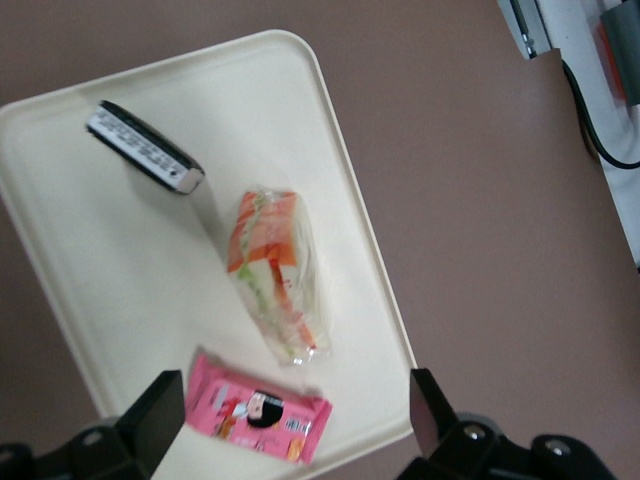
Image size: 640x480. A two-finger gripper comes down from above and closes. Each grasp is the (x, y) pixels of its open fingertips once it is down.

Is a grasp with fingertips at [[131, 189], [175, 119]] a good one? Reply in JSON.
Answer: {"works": true}

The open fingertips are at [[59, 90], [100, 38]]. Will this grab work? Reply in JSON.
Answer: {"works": false, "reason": "misses"}

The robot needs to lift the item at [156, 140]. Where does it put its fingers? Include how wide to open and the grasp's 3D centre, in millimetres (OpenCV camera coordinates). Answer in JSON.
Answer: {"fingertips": [[130, 178], [170, 125]], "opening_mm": 50, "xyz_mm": [-130, -66, 287]}

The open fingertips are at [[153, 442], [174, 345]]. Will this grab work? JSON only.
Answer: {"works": false, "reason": "misses"}

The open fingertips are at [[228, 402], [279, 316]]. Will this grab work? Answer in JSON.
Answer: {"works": false, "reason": "finger_hits_object"}

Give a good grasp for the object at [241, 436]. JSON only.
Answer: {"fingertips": [[235, 448], [281, 362]]}

